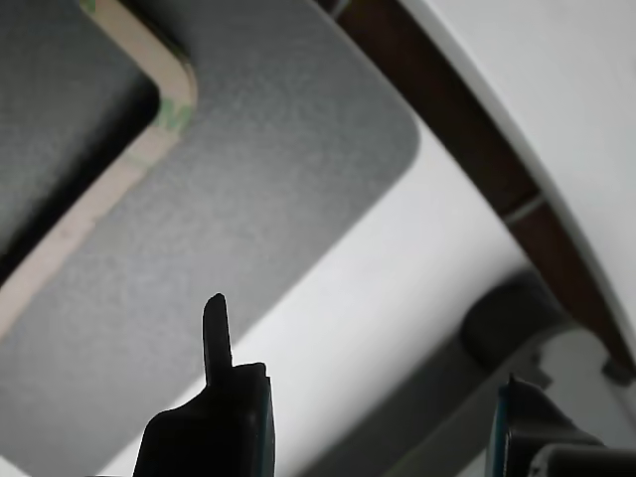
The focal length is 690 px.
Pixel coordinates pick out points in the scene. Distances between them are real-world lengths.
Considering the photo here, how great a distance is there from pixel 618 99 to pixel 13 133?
288 millimetres

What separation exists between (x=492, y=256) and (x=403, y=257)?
4.7cm

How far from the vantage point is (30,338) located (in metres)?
0.266

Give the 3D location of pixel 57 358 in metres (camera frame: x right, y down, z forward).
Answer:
(-0.118, 0.045, 0.273)

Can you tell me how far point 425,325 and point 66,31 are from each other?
211mm

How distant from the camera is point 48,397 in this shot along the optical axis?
27.8 cm

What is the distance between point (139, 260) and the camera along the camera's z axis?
10.58 inches

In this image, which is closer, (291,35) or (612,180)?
(291,35)

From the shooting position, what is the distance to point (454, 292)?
12.70 inches

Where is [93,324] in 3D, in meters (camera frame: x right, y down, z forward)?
(-0.099, 0.030, 0.273)

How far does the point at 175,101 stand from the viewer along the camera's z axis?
0.230 metres

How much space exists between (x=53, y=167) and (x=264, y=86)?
0.089m

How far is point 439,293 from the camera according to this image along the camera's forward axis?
1.051 ft

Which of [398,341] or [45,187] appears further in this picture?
[398,341]

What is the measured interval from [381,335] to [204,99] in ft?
0.450

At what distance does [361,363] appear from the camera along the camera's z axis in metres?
0.321

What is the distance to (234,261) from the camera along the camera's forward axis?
0.281m

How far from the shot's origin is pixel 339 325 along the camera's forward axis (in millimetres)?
309

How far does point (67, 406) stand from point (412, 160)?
189 millimetres

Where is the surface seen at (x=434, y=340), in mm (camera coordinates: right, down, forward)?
(51, 42, 329)
